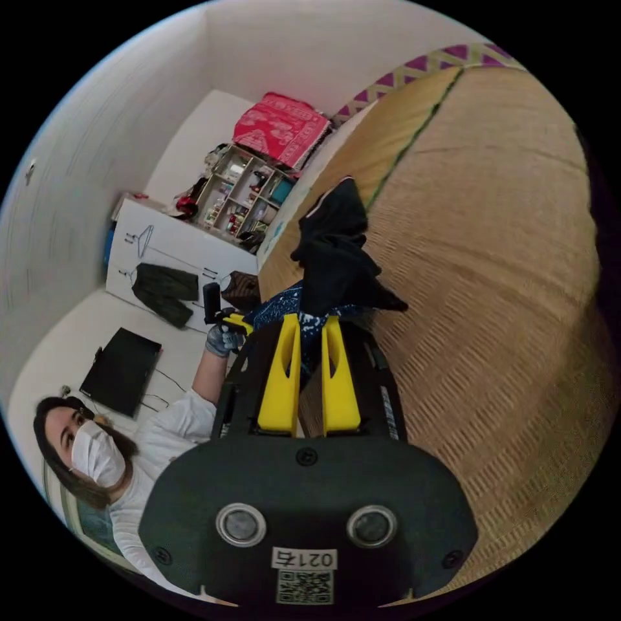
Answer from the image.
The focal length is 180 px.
Q: camera distance: pixel x=455, y=246 less than pixel x=169, y=195?
A) Yes
B) No
A: A
Q: In the actual world, pixel x=182, y=281 is how far from pixel x=442, y=352?
A) 1.25 m
B) 2.74 m
C) 6.00 m
A: B
Q: Find the depth of pixel x=254, y=228.
A) 0.65 m
B) 1.02 m
C) 2.51 m
D) 1.60 m
A: C
Q: Tell me the distance from the camera to pixel x=442, y=352.
A) 0.05 m
B) 0.08 m
C) 0.13 m
D) 0.21 m
A: D
Q: Say the depth of pixel x=365, y=169.
A) 0.33 m
B) 1.75 m
C) 1.00 m
D) 0.57 m
A: D
Q: Please determine how far apart pixel x=254, y=228 and pixel x=455, y=246 are.
A) 0.85 m
B) 1.54 m
C) 5.10 m
D) 2.80 m
A: D
Q: I'm checking: pixel x=187, y=230 further than 4 m from the camera?
A) No
B) Yes
A: A
Q: Report the depth value at pixel x=182, y=281.
A) 2.09 m
B) 1.03 m
A: A
